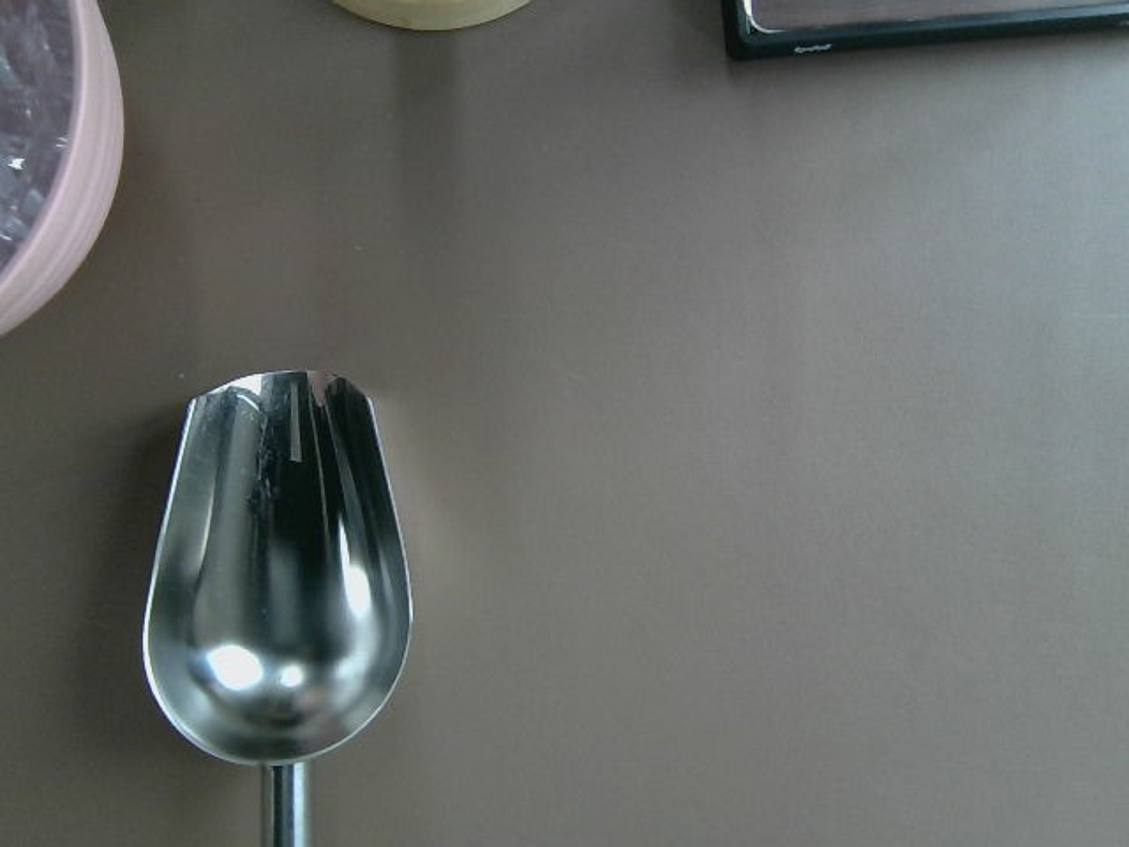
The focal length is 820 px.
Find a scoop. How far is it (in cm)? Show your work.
Location: (279, 592)
Opposite edges: (254, 763), (319, 373)
Apparent span = √((319 − 254)² + (763 − 373)²) = 395 px
True span ≈ 14.9 cm
Depth = focal length × true span / apparent span = 820 × 14.9 / 395 = 30.9 cm
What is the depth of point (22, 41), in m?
0.279
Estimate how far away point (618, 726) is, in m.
0.349
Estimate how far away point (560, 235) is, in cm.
34.3
